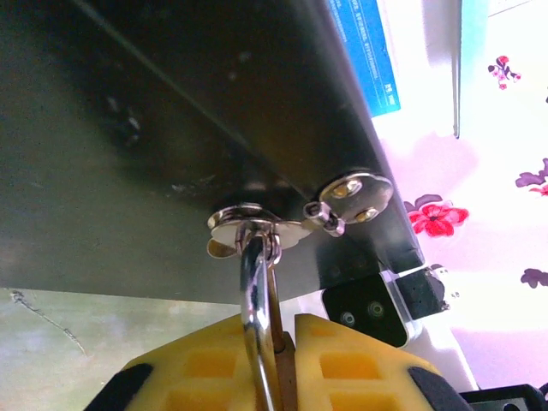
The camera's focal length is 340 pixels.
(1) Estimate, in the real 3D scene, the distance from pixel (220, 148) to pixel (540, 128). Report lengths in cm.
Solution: The estimated distance from pixel (540, 128) to pixel (220, 148) is 73.8 centimeters.
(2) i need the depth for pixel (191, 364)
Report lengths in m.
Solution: The distance between the lens and pixel (191, 364) is 0.067 meters.
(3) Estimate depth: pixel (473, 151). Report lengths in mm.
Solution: The z-distance from the camera to pixel (473, 151) is 635 millimeters.
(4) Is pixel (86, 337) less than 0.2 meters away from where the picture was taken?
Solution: Yes
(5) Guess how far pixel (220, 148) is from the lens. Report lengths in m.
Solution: Seen from the camera, pixel (220, 148) lies at a depth of 0.057 meters.
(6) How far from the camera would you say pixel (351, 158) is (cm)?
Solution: The camera sees pixel (351, 158) at a depth of 6.3 centimeters.
